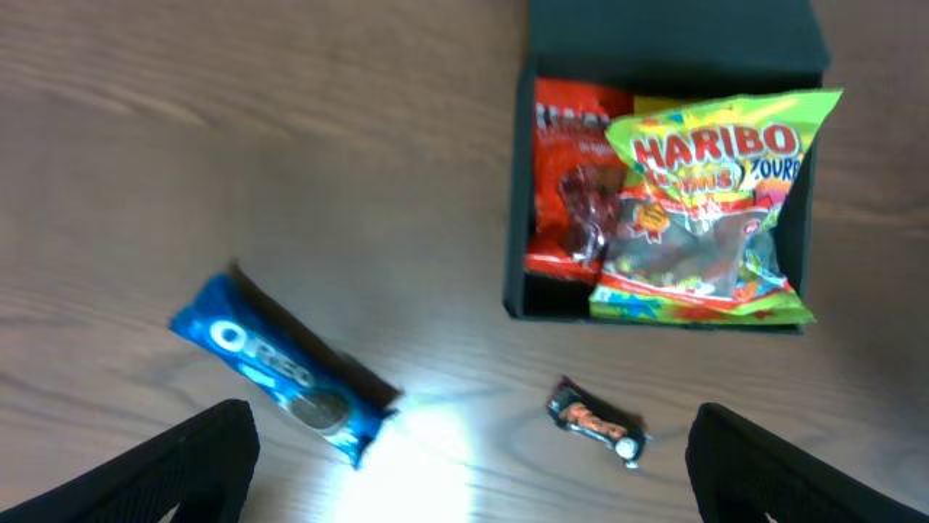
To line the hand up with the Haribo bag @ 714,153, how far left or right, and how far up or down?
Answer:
It needs 0.16 meters right and 0.00 meters up.
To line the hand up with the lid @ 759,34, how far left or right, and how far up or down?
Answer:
It needs 0.20 meters right and 0.07 meters up.
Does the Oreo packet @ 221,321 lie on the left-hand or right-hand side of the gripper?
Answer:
Left!
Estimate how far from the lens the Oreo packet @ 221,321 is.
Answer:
0.36 meters, roughly.
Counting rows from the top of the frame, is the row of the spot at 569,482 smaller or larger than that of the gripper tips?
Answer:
The row number is larger for the spot at 569,482.
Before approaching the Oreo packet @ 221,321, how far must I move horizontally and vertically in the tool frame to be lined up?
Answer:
The gripper should go 0.19 meters left and 0.13 meters down.
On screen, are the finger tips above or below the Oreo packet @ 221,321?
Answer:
The finger tips appear below the Oreo packet @ 221,321 in the picture.
